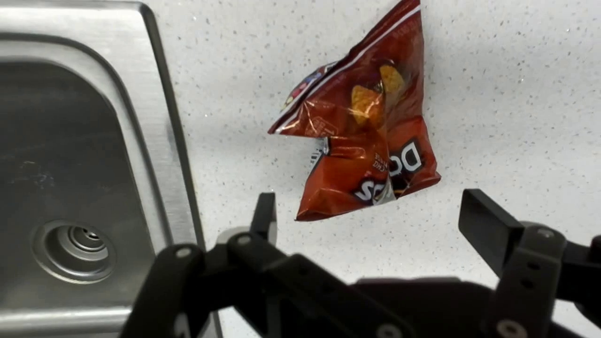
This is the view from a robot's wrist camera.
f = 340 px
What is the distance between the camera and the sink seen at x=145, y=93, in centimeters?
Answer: 26.1 cm
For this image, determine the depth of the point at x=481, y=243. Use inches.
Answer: 5.6 in
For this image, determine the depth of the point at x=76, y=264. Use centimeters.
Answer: 52.1 cm
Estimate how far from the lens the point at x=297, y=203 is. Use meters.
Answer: 0.317 m
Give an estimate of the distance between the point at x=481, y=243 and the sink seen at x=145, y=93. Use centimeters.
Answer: 24.3 cm
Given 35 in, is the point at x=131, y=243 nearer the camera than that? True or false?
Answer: true
